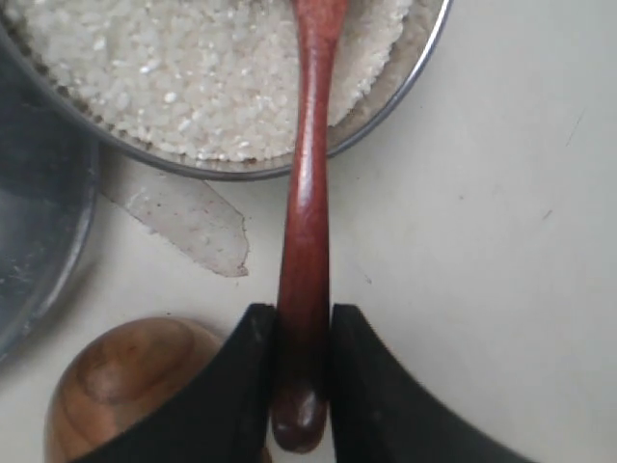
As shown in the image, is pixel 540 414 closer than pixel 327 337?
No

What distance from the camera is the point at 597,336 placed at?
40.2 centimetres

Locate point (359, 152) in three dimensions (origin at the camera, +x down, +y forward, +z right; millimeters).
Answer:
(-29, 236, 26)

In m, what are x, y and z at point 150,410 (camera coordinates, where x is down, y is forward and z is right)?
(0.062, 0.150, -0.049)

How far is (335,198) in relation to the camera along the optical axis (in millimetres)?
238

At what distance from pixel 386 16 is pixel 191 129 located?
0.08 metres

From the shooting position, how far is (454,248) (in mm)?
289

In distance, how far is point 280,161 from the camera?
0.15m

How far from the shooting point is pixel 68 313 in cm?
19.4

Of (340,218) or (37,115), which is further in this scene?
(340,218)

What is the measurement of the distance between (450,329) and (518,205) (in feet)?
0.30

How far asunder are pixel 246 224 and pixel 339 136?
8.0 centimetres

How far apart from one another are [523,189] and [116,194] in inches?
9.42

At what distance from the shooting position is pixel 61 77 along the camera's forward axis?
0.400 ft

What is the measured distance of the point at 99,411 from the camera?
154mm

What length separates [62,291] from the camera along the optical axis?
0.581 feet

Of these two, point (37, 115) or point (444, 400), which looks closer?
point (37, 115)

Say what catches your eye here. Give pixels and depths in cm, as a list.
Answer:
- wooden spoon (305, 222): 11.4 cm
- steel bowl (405, 91): 15.6 cm
- reddish-brown wooden cup (136, 381): 16.0 cm
